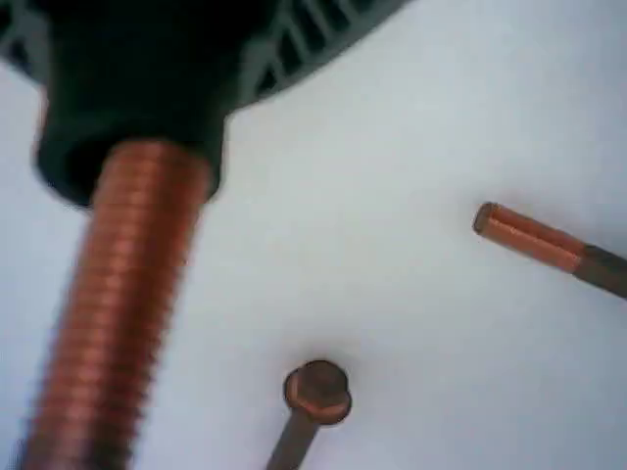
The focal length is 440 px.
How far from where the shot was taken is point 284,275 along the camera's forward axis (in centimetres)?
21.5

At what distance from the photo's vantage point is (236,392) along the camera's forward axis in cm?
22.2

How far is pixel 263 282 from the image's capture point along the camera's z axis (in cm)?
21.5

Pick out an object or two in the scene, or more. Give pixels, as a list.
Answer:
- black sleeve [128,117]

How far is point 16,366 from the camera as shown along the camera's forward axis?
21.2 centimetres

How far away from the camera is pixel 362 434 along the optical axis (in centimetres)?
22.4

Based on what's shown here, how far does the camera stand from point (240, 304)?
21.6 centimetres

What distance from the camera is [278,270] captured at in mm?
214
